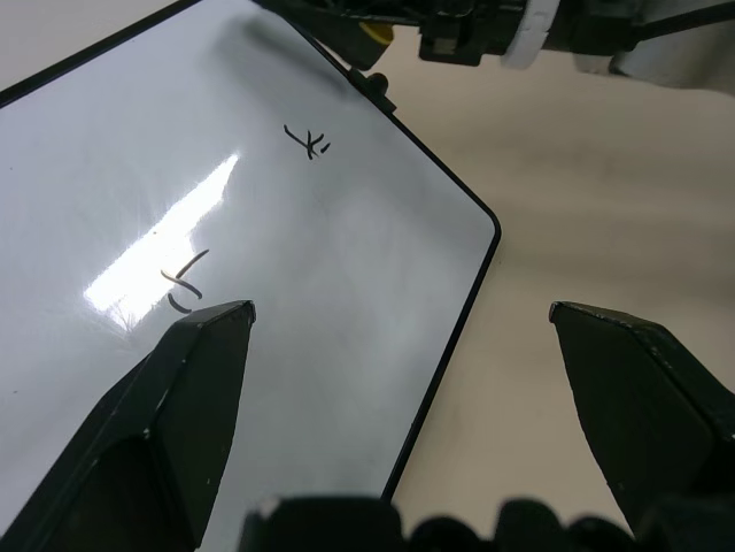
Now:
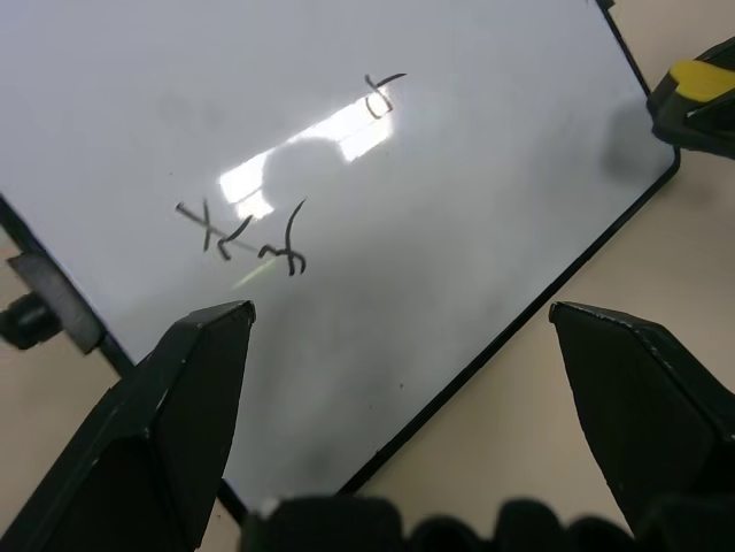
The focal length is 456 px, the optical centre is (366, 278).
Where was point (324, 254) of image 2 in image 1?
hidden
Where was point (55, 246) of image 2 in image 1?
out of view
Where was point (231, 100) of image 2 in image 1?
out of view
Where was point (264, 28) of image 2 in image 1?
[19, 267]
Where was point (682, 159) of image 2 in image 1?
[500, 224]
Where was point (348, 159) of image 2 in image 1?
hidden
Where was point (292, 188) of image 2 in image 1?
hidden
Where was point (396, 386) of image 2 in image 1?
out of view
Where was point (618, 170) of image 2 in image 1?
[452, 258]
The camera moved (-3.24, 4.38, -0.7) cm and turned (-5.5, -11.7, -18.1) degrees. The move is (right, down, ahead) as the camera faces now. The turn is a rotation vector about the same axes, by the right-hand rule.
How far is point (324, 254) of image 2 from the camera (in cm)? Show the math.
In image 1: hidden, so can't triangulate
Depth ≈ 16.2 cm
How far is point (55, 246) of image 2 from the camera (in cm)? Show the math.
In image 1: out of view, so can't triangulate
Depth ≈ 13.1 cm
